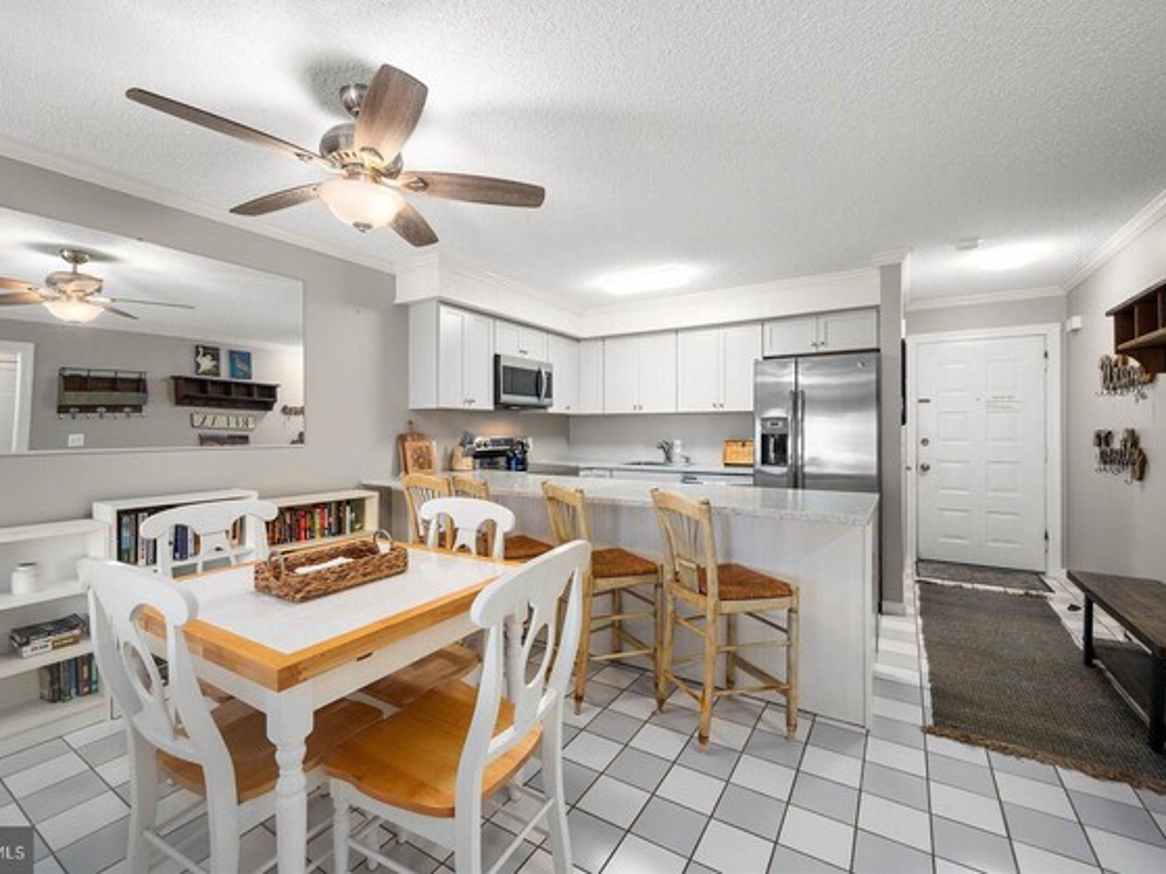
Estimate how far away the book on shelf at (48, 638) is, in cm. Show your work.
Edges: (10, 645), (87, 625)
True size ~ 33.6 cm
Size in pixels = sqrt((87 - 10)**2 + (645 - 625)**2) = 80 px
Focal length ~ 560 px
Depth = focal length * true size / size in pixels = 560 * 33.6 / 80 = 235.2 cm
